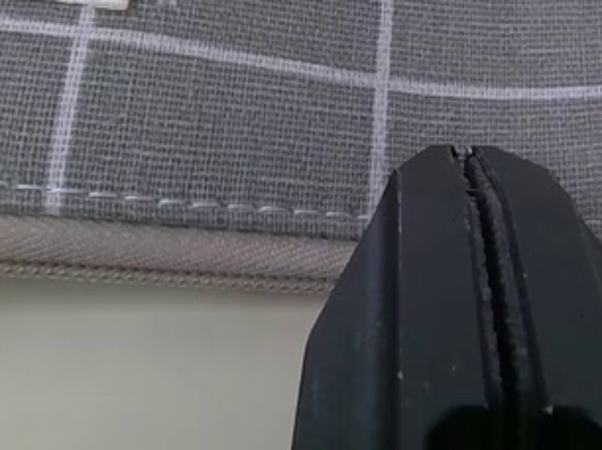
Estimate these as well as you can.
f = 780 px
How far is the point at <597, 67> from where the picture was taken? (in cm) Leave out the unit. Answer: 10.1
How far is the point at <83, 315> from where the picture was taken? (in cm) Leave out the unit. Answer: 9.9
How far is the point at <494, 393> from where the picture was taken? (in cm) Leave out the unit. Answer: 6.2
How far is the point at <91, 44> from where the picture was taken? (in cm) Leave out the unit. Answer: 10.0
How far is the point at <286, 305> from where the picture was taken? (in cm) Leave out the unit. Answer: 9.7
